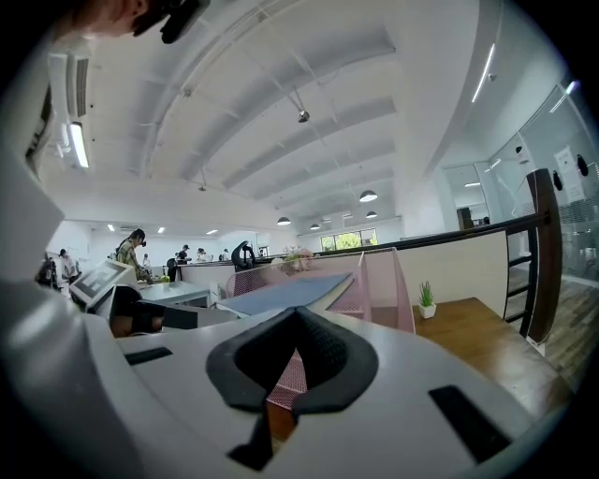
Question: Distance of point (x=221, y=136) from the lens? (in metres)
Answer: That's 2.486 m.

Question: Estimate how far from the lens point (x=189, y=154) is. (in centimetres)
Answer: Somewhere near 266.1 cm.

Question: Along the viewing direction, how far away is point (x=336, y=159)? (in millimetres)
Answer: That's 3757 mm.

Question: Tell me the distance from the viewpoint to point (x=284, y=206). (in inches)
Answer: Close to 239.0 in.

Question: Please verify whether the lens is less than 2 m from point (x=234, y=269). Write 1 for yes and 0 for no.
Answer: 1

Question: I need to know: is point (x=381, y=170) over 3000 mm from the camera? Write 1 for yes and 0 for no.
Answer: 1

